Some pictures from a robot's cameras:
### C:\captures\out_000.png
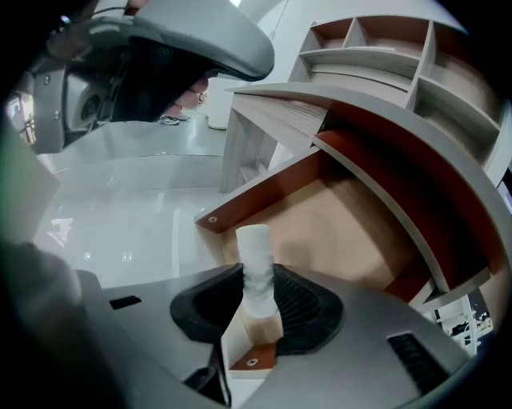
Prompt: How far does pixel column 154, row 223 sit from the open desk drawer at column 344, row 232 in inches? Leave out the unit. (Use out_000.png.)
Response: 34.2

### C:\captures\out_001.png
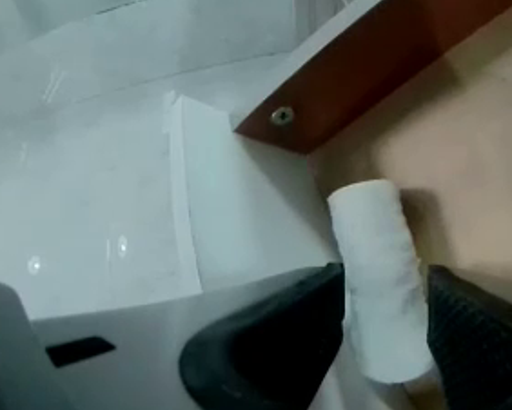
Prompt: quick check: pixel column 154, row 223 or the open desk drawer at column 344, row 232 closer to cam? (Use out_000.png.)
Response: open desk drawer at column 344, row 232

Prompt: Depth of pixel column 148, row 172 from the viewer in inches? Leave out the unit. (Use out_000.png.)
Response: 25.8

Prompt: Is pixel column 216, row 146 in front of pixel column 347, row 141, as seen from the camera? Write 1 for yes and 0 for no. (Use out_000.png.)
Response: 0

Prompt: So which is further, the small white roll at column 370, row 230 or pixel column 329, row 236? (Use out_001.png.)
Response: pixel column 329, row 236

